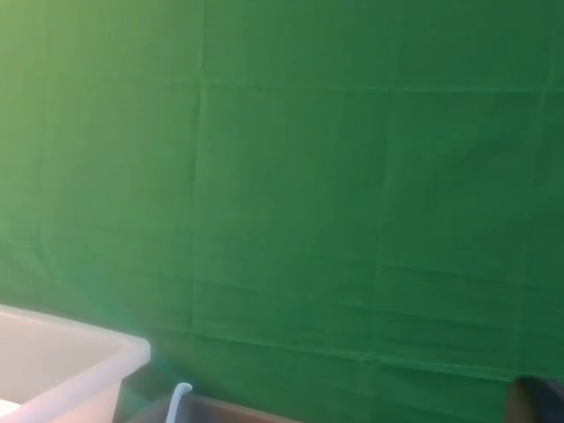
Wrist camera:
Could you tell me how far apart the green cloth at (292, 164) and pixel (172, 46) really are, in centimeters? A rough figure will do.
Roughly 17 centimeters
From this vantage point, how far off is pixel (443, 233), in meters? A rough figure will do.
Roughly 0.68 meters
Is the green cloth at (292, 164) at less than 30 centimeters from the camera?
No
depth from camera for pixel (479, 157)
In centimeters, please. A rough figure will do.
Roughly 66 centimeters
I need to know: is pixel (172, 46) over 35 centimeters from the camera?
Yes
